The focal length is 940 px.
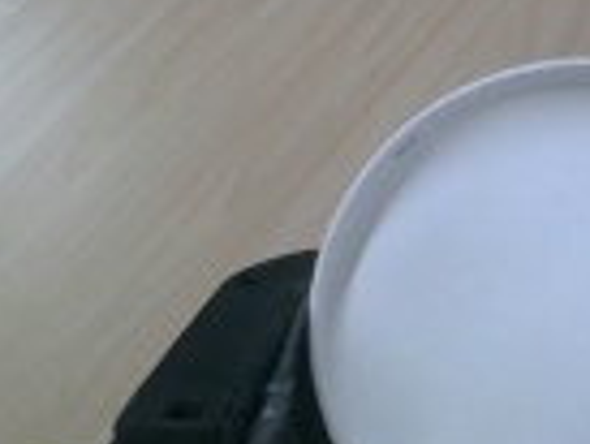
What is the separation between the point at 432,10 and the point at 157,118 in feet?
0.434

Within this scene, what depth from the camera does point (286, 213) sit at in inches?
14.94

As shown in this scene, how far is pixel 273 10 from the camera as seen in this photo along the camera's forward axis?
0.447 metres

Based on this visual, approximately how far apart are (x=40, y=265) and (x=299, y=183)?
0.102 m

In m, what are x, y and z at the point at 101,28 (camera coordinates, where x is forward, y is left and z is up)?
(0.455, 0.084, 0.087)

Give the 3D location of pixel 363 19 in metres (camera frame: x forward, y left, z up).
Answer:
(0.436, -0.033, 0.093)

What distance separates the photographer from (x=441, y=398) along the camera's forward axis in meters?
0.082

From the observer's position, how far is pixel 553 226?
84mm

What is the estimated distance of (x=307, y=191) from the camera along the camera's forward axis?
0.383m

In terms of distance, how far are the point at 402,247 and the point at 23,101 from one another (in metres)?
0.373

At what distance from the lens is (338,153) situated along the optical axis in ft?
1.289

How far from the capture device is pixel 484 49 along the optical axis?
415mm

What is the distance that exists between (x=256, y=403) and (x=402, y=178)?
0.025 m

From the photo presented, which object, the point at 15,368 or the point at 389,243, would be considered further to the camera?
the point at 15,368

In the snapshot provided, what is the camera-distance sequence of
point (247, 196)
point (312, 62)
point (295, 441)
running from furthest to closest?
point (312, 62), point (247, 196), point (295, 441)

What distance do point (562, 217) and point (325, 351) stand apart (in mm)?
25

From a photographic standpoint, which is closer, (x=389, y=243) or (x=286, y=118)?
(x=389, y=243)

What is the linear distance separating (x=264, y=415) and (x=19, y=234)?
33.0 cm

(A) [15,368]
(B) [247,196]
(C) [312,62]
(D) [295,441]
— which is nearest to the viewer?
(D) [295,441]

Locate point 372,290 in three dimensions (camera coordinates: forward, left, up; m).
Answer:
(0.086, -0.007, -0.006)

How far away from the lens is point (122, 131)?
41.7 cm

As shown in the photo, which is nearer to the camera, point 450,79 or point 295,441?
point 295,441

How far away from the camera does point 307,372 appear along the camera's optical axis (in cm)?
8.8
